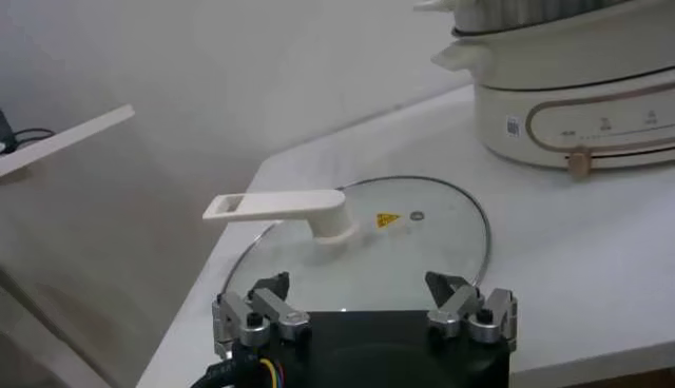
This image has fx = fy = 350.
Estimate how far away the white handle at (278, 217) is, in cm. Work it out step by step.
Physical size ≈ 14.7 cm
Endpoints: (203, 217), (351, 217)
Size in pixels = 351 − 203 = 148 px
Distance = focal length × physical size ÷ size in pixels = 350 × 14.7 ÷ 148 = 34.8 cm
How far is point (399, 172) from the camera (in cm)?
48.9
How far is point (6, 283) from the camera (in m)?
0.978
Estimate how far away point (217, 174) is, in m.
0.826
